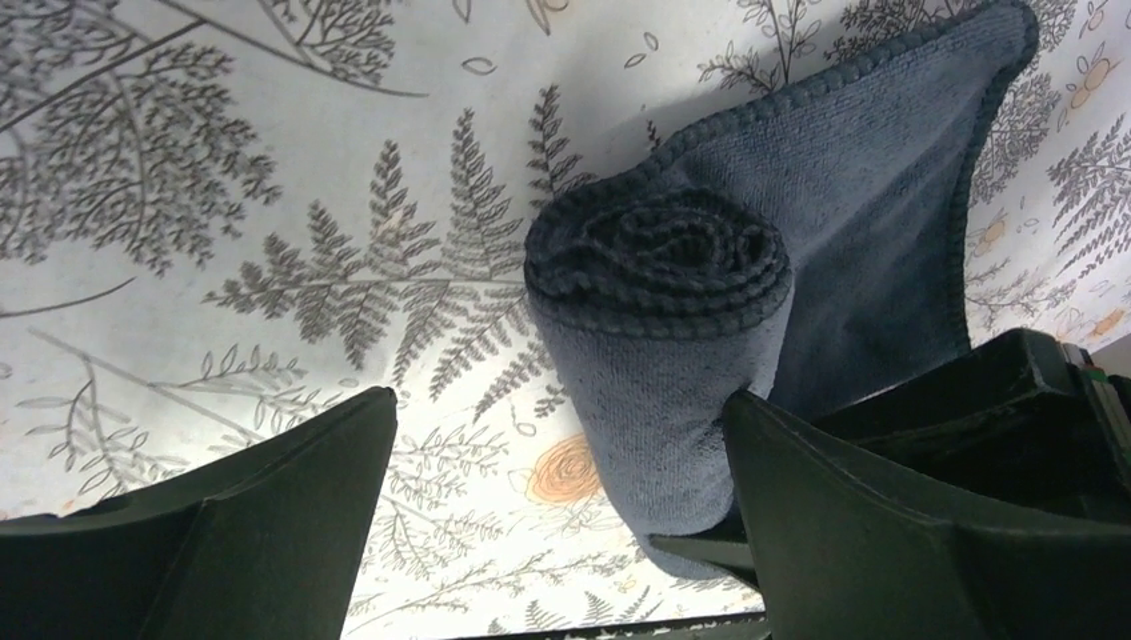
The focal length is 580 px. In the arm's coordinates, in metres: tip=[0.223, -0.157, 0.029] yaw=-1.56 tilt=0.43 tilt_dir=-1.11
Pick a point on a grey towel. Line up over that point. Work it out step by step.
Grey towel: pixel (747, 266)
Where the gripper would land: (524, 337)
Gap right in the image ~ 0.046 m
Gap up in the image ~ 0.035 m
Image right, in the arm's axes = (cos(yaw), sin(yaw)) = (cos(-1.56), sin(-1.56)) = (0.011, -1.000)
Image up, in the arm's axes = (-sin(yaw), cos(yaw)) = (1.000, 0.011)
Move = gap right * image right + gap up * image up = 0.046 * (0.011, -1.000) + 0.035 * (1.000, 0.011) = (0.036, -0.046) m
New position = tip + move = (0.223, -0.157) + (0.036, -0.046) = (0.259, -0.203) m
Distance to move = sqrt(0.036**2 + (-0.046)**2) = 0.058 m
Lined up to begin with (within 0.02 m)? 0.058 >= 0.02, so no
